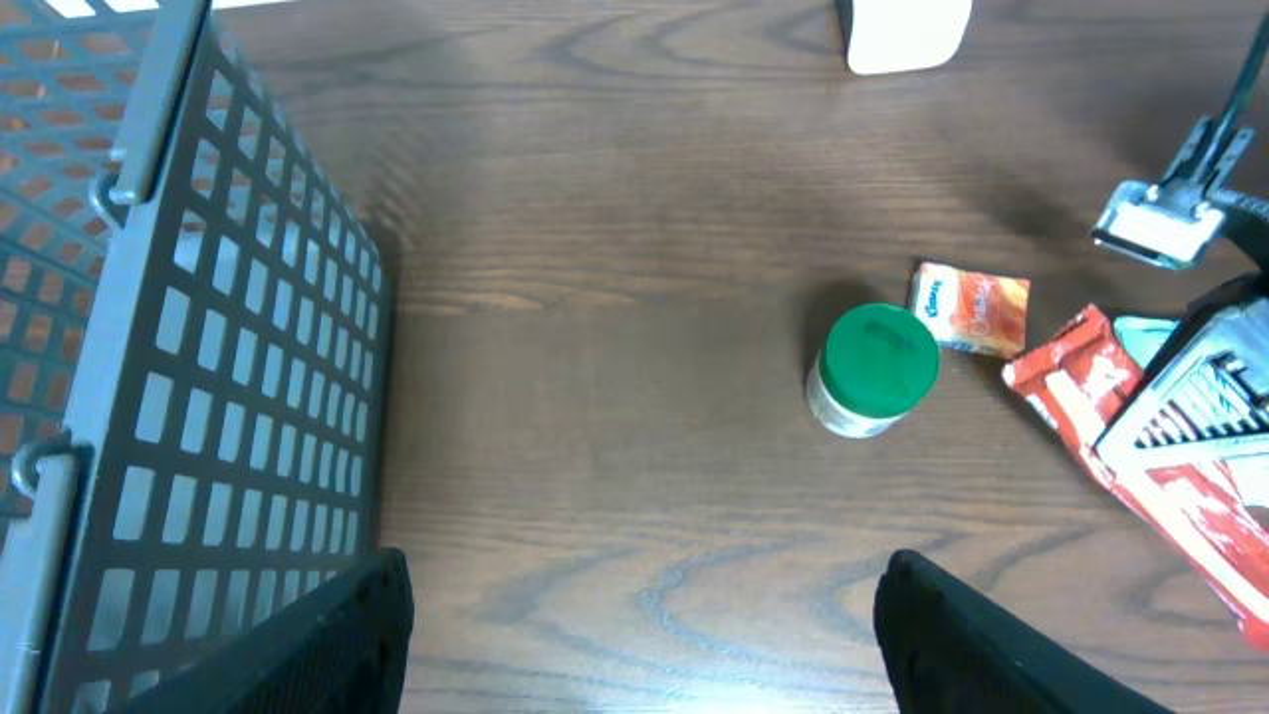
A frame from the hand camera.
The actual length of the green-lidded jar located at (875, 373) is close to 8.9 centimetres.
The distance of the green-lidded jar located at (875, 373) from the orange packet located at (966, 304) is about 12.4 centimetres.
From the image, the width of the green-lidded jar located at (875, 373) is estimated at 6.2 centimetres.
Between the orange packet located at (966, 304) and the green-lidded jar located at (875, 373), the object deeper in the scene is the orange packet.
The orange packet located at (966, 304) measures 7.7 centimetres across.
